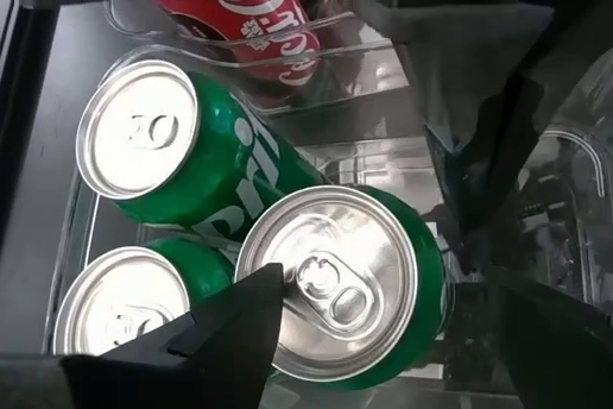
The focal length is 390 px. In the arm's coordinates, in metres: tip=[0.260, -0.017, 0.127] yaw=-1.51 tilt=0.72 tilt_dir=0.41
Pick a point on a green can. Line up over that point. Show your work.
Green can: pixel (184, 158)
Where the gripper would land: (386, 285)
Error right in the image ≈ -0.067 m
Error up in the image ≈ 0.044 m
Image right, in the arm's axes = (cos(yaw), sin(yaw)) = (cos(-1.51), sin(-1.51)) = (0.061, -0.998)
Image up, in the arm's axes = (-sin(yaw), cos(yaw)) = (0.998, 0.061)
Move = error right × image right + error up × image up = -0.067 × (0.061, -0.998) + 0.044 × (0.998, 0.061) = (0.040, 0.070) m
Target = tip + move = (0.260, -0.017) + (0.040, 0.070) = (0.300, 0.053) m
Length of the move = √(0.040² + 0.070²) = 0.081 m
Lined up to begin with (within 0.02 m)? 0.081 ≥ 0.02, so no
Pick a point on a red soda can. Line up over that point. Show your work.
Red soda can: pixel (232, 19)
Where the gripper would land: (386, 285)
Error right in the image ≈ -0.082 m
Error up in the image ≈ 0.142 m
Image right, in the arm's axes = (cos(yaw), sin(yaw)) = (cos(-1.51), sin(-1.51)) = (0.061, -0.998)
Image up, in the arm's axes = (-sin(yaw), cos(yaw)) = (0.998, 0.061)
Move = error right × image right + error up × image up = -0.082 × (0.061, -0.998) + 0.142 × (0.998, 0.061) = (0.137, 0.090) m
Target = tip + move = (0.260, -0.017) + (0.137, 0.090) = (0.397, 0.073) m
Length of the move = √(0.137² + 0.090²) = 0.164 m
Lined up to begin with (within 0.02 m)? 0.164 ≥ 0.02, so no
